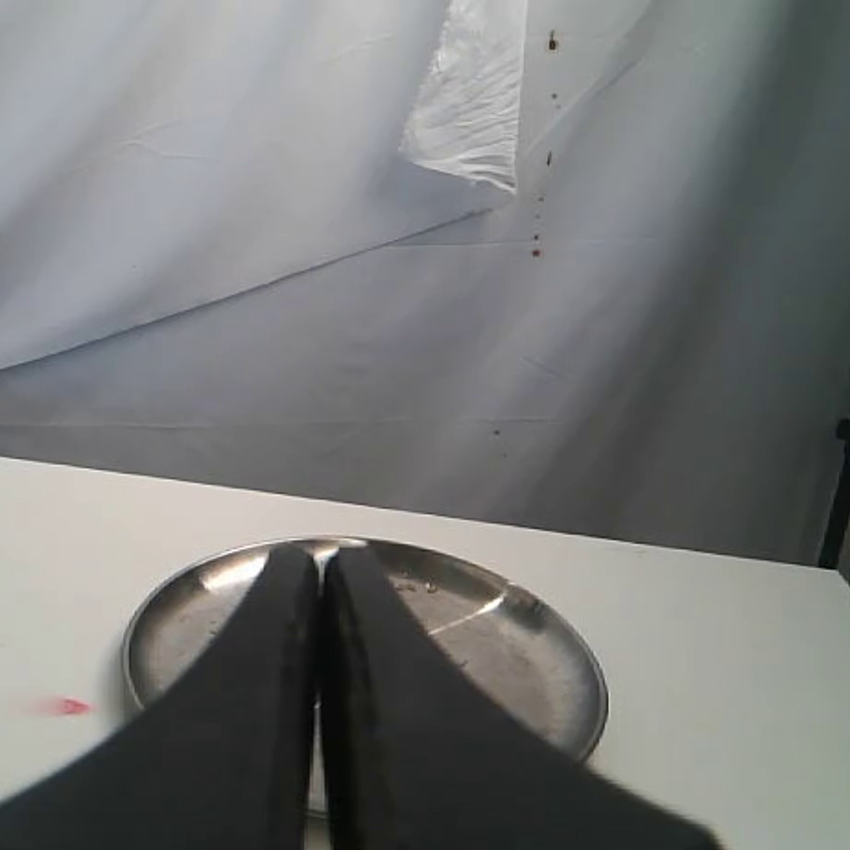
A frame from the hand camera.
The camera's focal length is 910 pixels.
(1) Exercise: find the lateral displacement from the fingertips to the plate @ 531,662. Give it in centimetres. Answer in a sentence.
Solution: The lateral shift required before the jaws line up with the plate @ 531,662 is 13.0 centimetres right.
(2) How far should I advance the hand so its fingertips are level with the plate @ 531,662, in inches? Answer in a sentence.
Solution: The along-axis distance from the fingertips to the plate @ 531,662 works out to 13.2 inches.
